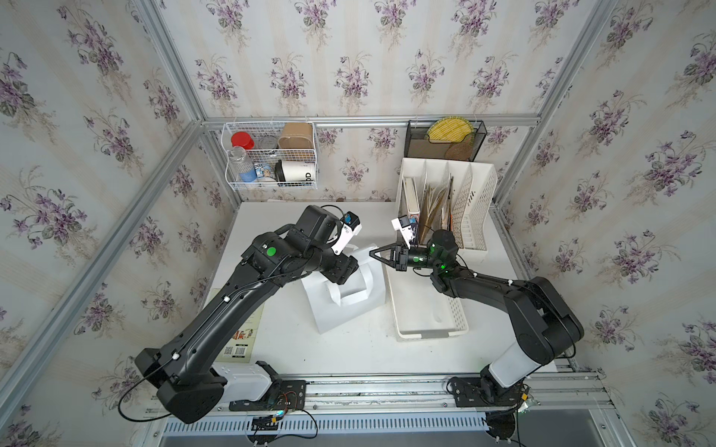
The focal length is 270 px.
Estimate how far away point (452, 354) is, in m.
0.832
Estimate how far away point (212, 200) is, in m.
1.066
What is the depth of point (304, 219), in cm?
48.6
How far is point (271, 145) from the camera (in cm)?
93.8
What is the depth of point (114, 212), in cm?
64.7
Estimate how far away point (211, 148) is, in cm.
101.3
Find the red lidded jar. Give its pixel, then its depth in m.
(240, 138), 0.932 m
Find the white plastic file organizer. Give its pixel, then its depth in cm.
(459, 196), 107.9 cm
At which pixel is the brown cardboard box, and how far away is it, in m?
(294, 135), 0.888 m
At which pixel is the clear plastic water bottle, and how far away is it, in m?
(244, 166), 0.932 m
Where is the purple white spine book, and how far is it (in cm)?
(411, 193), 90.8 cm
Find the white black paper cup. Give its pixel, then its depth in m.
(285, 171), 0.928 m
